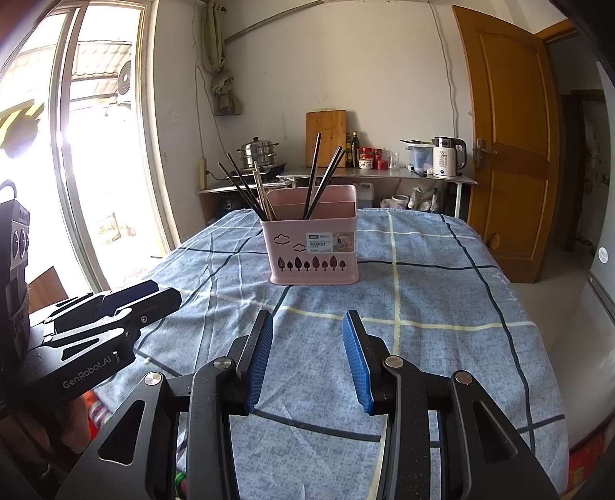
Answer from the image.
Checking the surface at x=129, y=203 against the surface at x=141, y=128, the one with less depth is the surface at x=141, y=128.
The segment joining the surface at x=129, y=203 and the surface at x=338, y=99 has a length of 120 inches.
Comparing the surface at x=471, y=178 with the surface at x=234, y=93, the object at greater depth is the surface at x=234, y=93.
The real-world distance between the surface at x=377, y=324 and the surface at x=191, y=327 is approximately 10 inches.
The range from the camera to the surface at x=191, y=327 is 12 inches.
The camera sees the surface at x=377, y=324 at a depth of 11 inches.
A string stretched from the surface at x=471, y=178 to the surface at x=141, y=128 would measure 83 inches.
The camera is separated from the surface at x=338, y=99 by 57 inches.
